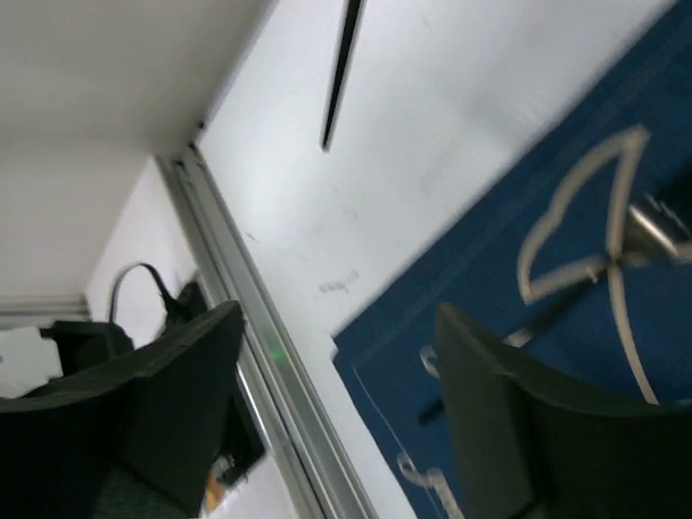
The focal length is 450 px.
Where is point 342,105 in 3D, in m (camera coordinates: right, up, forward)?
(-0.003, 0.123, 0.354)

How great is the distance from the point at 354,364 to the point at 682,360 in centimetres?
19.4

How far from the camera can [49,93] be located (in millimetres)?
461

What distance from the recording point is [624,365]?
20.8cm

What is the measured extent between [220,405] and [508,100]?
0.758ft

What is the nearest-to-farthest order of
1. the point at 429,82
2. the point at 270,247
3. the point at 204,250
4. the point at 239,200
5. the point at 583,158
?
the point at 583,158 → the point at 429,82 → the point at 270,247 → the point at 239,200 → the point at 204,250

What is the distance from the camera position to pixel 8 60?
0.423m

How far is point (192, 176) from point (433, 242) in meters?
0.358

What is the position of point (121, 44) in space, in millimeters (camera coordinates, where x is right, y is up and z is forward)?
(-230, 219, 454)

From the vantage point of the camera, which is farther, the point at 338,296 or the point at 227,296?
the point at 227,296

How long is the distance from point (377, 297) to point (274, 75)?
0.243 metres

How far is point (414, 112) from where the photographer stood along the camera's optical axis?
0.305 m

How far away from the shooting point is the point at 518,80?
0.841 ft

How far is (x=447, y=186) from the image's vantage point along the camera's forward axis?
283mm

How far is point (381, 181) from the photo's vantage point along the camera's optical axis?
1.053 ft

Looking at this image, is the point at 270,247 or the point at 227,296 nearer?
the point at 270,247

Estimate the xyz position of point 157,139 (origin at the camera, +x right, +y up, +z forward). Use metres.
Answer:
(-0.234, 0.149, 0.554)

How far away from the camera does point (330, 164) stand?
1.177 ft

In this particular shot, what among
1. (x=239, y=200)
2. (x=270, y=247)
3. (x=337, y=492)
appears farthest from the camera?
(x=239, y=200)

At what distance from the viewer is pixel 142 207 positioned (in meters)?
0.575

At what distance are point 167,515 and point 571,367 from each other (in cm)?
20.1

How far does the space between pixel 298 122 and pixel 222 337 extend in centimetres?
29.9

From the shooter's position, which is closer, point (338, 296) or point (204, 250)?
point (338, 296)
